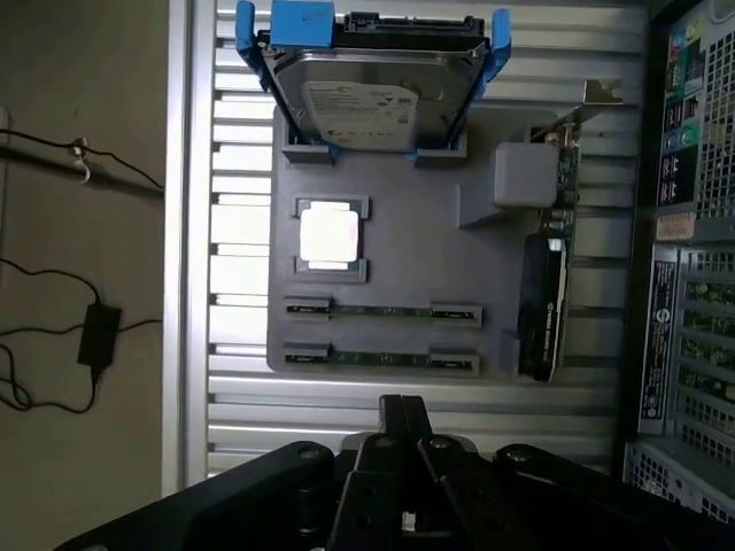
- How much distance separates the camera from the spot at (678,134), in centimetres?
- That's 30.6 centimeters.
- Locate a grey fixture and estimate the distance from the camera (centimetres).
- (414,258), 34.2 centimeters
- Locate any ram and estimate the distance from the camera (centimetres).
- (379,359), 34.8 centimeters
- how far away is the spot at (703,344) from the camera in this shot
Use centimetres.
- Estimated at 29.8 centimeters.
